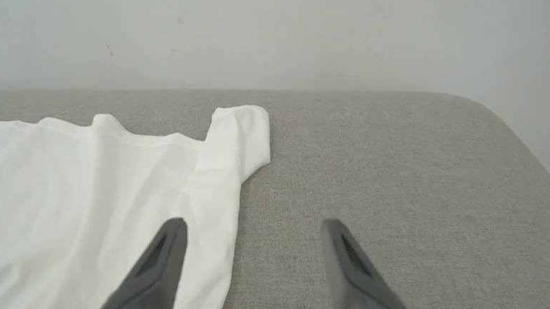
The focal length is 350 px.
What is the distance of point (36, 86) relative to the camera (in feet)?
2.01

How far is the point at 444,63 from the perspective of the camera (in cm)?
61.4

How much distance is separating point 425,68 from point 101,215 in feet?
1.83

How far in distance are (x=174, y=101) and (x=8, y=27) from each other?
0.34 metres

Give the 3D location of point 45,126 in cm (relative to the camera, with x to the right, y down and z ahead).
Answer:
(-25.1, -3.1, 37.1)

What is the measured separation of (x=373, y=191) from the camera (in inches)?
12.87

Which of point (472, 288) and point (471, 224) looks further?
point (471, 224)

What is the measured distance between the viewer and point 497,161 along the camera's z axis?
38.8 centimetres

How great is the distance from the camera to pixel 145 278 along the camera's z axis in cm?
7.8

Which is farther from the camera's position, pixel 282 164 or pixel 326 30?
pixel 326 30

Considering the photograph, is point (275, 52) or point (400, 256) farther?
point (275, 52)

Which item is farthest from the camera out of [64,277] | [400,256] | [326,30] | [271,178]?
[326,30]

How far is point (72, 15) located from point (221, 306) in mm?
525

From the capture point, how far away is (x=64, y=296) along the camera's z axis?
227 millimetres

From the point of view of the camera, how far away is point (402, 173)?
35.3 cm

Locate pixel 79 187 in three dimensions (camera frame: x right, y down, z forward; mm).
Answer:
(-175, 29, 303)

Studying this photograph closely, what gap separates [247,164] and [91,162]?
146 mm

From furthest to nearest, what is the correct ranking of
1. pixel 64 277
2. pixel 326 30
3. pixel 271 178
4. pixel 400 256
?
pixel 326 30
pixel 271 178
pixel 400 256
pixel 64 277

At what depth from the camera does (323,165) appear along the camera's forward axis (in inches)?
13.85

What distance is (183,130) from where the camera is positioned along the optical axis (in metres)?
0.39

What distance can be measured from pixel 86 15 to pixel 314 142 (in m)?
0.42

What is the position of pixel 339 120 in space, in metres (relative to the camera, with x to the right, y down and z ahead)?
(0.076, -0.039, 0.425)

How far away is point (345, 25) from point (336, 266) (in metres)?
0.54
